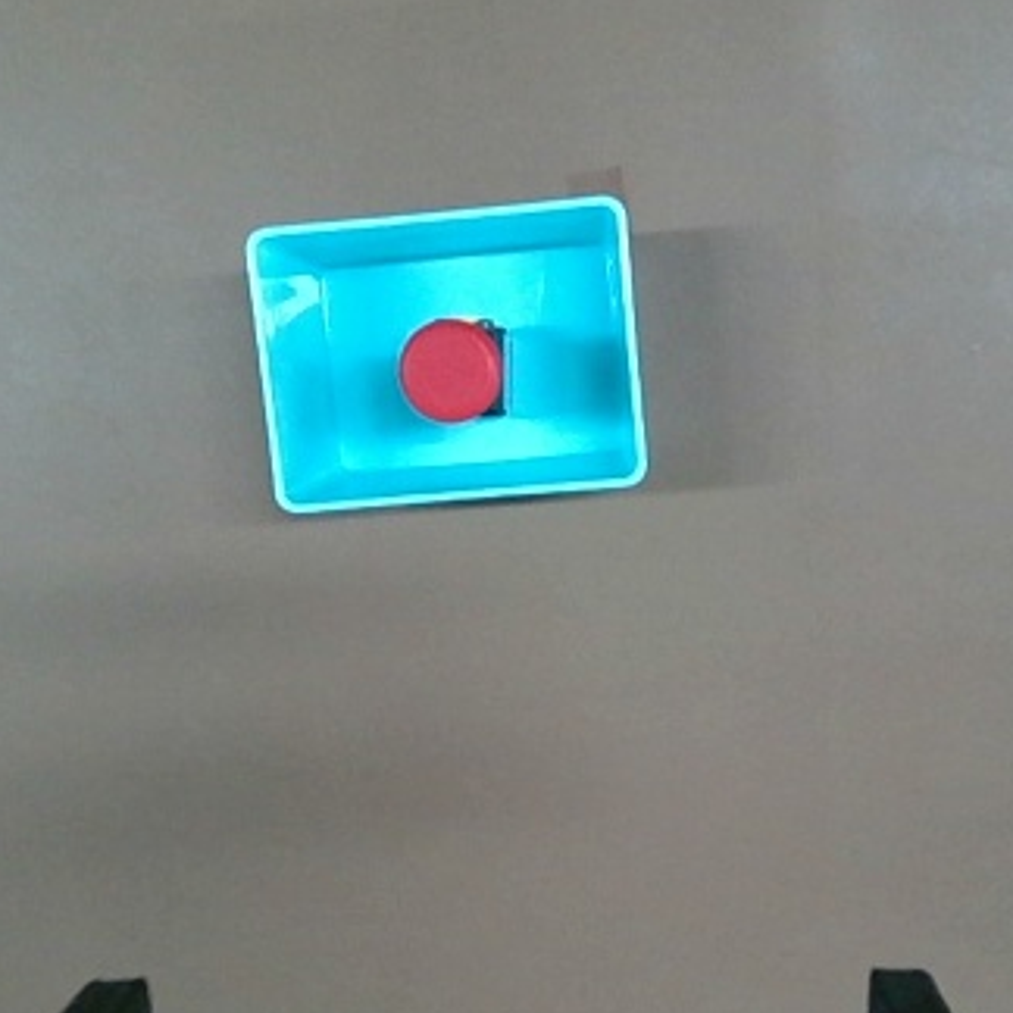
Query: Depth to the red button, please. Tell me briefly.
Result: The red button appears at a camera distance of 45.0 cm.
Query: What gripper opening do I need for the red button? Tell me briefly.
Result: The real-world width of the red button is close to 3.8 cm.
